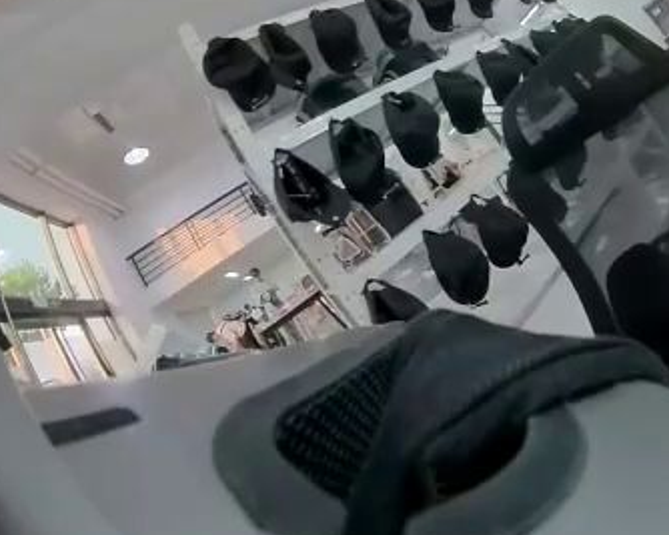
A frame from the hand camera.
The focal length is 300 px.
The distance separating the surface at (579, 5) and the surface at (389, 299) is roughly 558 cm.
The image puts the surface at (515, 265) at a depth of 90 cm.
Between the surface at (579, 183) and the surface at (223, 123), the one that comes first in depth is the surface at (579, 183).
